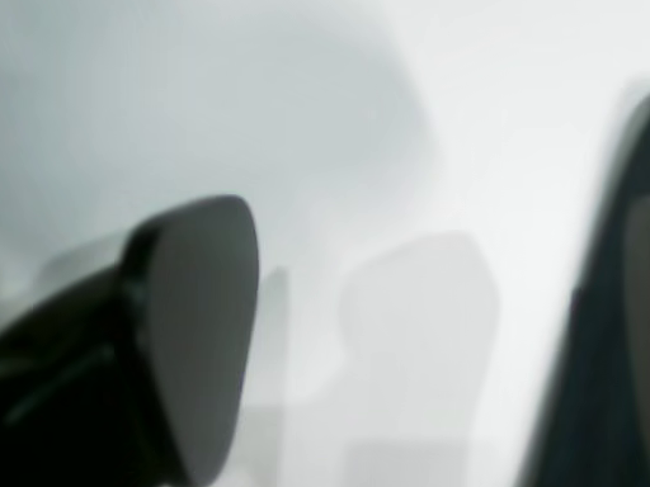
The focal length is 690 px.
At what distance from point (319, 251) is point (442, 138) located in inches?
1.57

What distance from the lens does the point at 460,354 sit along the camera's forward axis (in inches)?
6.28

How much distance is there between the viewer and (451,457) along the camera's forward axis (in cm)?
15.7

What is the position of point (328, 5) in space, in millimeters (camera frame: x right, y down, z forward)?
(1, -57, 168)

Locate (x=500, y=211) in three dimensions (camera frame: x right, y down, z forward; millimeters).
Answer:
(43, -8, 163)

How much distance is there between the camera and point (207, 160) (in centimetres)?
16.5

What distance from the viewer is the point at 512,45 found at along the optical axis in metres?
0.166

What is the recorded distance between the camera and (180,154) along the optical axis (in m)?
0.165

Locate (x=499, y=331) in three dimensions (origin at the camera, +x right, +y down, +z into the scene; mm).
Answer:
(42, 21, 160)

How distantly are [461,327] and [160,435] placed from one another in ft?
0.299

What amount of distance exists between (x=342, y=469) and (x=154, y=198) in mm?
74

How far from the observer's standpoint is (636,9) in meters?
0.166

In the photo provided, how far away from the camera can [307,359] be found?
16.0 cm

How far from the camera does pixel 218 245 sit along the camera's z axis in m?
0.101

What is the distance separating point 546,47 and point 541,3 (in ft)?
0.038

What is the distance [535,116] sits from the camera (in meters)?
0.164

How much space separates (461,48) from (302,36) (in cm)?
3.8
